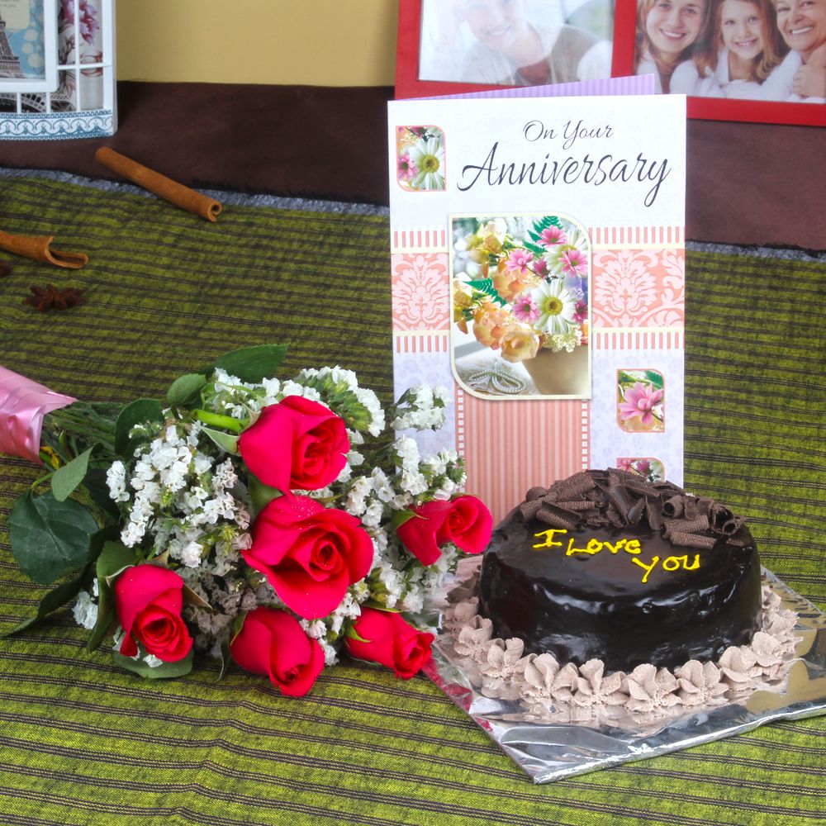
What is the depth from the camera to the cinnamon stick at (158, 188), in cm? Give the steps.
Edge pixels: (95, 154), (219, 214)
True span parallel to the image plane ≈ 9.9 cm
Apparent span = √((219 − 95)² + (214 − 154)²) = 138 px
Focal length ≈ 2150 px
Depth = focal length × true span ÷ apparent span = 2150 × 9.9 ÷ 138 = 154.2 cm
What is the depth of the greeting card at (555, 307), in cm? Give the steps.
Edge pixels: (500, 99), (500, 520)
True span parallel to the image plane ≈ 23.2 cm
Apparent span = 520 − 99 = 421 px
Depth = focal length × true span ÷ apparent span = 2150 × 23.2 ÷ 421 = 118.5 cm
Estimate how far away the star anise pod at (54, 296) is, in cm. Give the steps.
Edge pixels: (25, 298), (85, 298)
True span parallel to the image plane ≈ 4.1 cm
Apparent span = 85 − 25 = 60 px
Depth = focal length × true span ÷ apparent span = 2150 × 4.1 ÷ 60 = 146.9 cm
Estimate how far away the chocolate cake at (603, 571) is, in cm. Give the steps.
Edge pixels: (480, 571), (761, 571)
True span parallel to the image plane ≈ 13.9 cm
Apparent span = 761 − 480 = 281 px
Depth = focal length × true span ÷ apparent span = 2150 × 13.9 ÷ 281 = 106.4 cm
